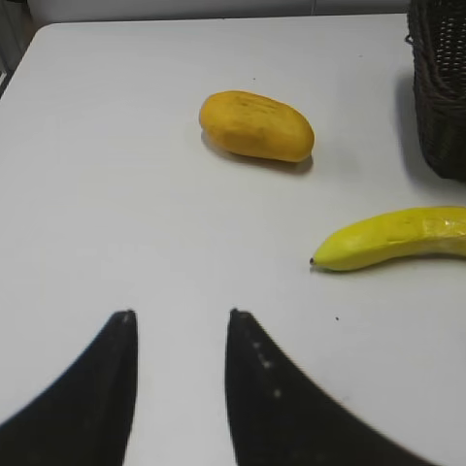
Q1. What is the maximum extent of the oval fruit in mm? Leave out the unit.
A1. 103

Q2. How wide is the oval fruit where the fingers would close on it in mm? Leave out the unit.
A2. 56

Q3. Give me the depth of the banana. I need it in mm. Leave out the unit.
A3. 348

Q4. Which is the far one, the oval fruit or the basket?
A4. oval fruit

